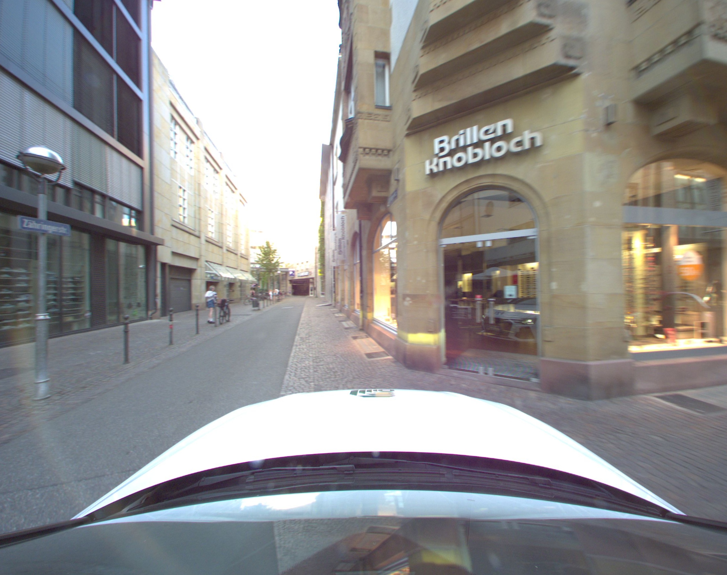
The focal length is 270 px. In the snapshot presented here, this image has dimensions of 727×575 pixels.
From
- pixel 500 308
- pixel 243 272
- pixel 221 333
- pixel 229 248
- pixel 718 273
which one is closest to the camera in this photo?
pixel 718 273

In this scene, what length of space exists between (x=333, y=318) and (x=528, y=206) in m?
10.3

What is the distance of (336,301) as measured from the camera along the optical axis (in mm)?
20143

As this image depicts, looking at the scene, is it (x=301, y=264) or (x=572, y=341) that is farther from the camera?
(x=301, y=264)

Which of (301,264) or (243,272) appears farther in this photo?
(301,264)

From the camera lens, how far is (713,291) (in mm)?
5181

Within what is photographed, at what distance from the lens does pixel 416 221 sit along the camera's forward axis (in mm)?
4909

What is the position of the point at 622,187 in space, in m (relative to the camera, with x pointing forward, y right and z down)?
(3.79, 3.54, -1.34)

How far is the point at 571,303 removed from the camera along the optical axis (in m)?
3.65

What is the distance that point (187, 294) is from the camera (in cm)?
1998

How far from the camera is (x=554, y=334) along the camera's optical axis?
3768mm

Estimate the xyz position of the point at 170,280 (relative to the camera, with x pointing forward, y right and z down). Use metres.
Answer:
(17.77, -12.94, -0.36)

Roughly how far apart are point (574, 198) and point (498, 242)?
9668 mm

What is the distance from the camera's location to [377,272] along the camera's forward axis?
882cm

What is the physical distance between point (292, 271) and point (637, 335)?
50439 millimetres

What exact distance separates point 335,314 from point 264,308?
1023cm

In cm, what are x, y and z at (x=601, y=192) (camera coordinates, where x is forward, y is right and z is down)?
(367, 314, -125)

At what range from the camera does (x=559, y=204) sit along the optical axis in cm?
372

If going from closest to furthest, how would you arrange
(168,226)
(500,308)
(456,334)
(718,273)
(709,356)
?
(709,356), (718,273), (456,334), (500,308), (168,226)

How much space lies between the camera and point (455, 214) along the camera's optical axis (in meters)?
6.24

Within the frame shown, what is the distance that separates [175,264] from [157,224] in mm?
3193

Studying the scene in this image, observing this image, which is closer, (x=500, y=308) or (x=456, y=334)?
(x=456, y=334)

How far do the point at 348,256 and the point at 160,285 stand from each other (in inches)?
429
